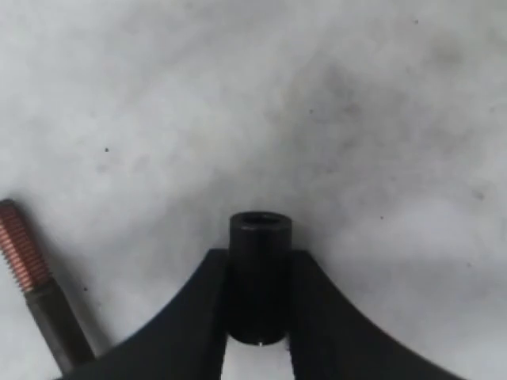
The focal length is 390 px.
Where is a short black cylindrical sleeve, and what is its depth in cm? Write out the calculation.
Location: (260, 279)
Edges: (254, 344), (260, 211)
Size in the image = sqrt((260 - 254)**2 + (344 - 211)**2) = 133 px
Physical size ~ 3.6 cm
Distance = focal length * physical size / size in the image = 390 * 3.6 / 133 = 10.6 cm
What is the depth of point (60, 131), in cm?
11.8
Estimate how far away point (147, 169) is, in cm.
12.0
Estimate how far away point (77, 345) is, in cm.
11.8
